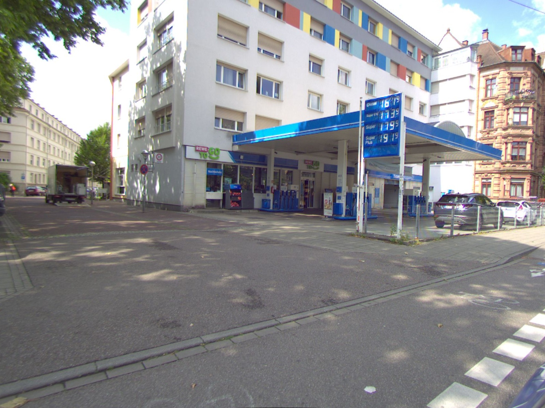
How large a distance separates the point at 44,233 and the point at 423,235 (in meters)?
12.0

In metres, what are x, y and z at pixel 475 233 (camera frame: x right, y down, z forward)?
(7.56, 1.07, 12.43)

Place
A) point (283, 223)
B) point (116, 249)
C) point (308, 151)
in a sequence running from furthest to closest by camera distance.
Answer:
point (308, 151) → point (283, 223) → point (116, 249)

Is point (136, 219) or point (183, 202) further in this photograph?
point (183, 202)

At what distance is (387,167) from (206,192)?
11543 millimetres

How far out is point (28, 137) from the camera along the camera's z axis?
5862 cm

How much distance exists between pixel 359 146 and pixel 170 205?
14.1 metres

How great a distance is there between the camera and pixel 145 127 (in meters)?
24.9

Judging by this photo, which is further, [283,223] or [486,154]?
[486,154]

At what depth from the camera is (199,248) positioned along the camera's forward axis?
8151 mm

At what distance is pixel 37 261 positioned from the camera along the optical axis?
20.7 feet

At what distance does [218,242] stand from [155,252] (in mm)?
2021

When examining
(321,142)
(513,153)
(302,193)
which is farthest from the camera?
(513,153)

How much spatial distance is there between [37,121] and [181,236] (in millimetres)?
68678

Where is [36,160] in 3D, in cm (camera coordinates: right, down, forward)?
(-4406, -781, 6407)

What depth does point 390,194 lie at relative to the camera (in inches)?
1540

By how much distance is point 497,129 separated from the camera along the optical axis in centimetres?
3578

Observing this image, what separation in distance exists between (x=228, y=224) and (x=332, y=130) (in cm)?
654

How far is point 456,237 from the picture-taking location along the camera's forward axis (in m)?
11.2

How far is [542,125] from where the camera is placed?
38782 millimetres

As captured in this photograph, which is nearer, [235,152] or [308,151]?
[235,152]

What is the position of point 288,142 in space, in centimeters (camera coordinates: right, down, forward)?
(98, -365, 2068)

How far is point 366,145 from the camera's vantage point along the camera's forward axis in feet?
35.7
